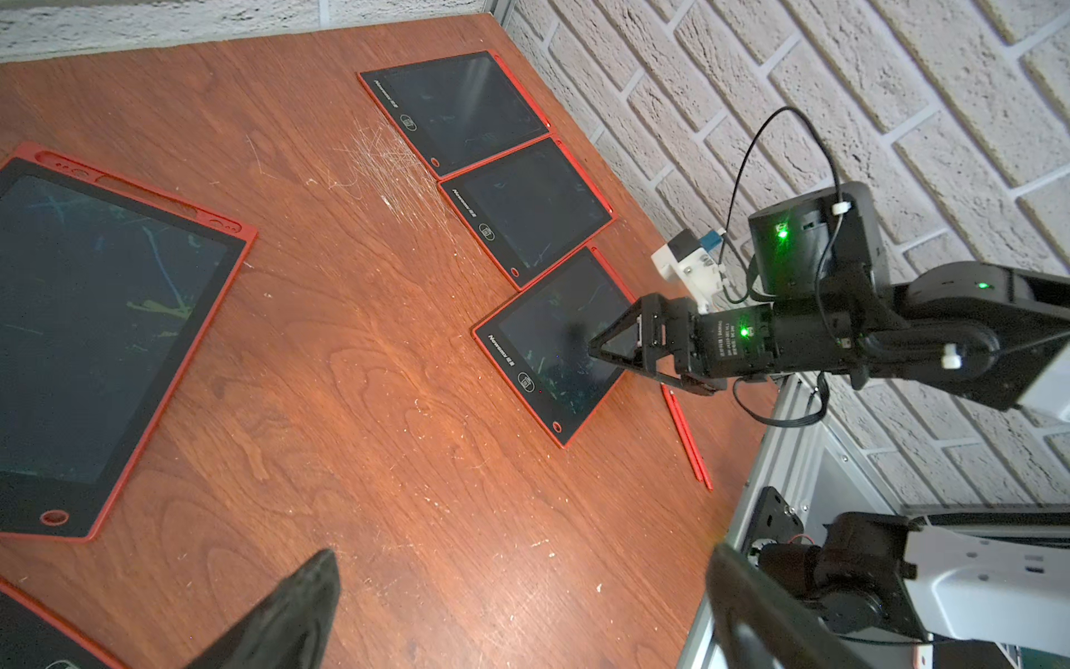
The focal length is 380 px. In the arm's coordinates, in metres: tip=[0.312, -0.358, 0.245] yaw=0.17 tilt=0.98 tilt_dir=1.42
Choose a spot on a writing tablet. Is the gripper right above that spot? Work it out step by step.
Writing tablet: at (533, 338)
Going straight down, the gripper lands at: (398, 540)
Offset right in the picture ≈ 0.112 m
Offset up in the picture ≈ 0.178 m
Picture right, in the arm's axes = (cos(yaw), sin(yaw)) = (cos(0.17), sin(0.17)) = (0.986, 0.169)
Picture up, in the arm's axes = (-sin(yaw), cos(yaw)) = (-0.169, 0.986)
Move = offset right * picture right + offset up * picture up = 0.112 * (0.986, 0.169) + 0.178 * (-0.169, 0.986) = (0.080, 0.194) m
Goal = tip + move = (0.312, -0.358) + (0.080, 0.194) = (0.392, -0.164) m
Length of the move = sqrt(0.080^2 + 0.194^2) = 0.210 m
Lined up (within 0.02 m)? 0.210 >= 0.02, so no
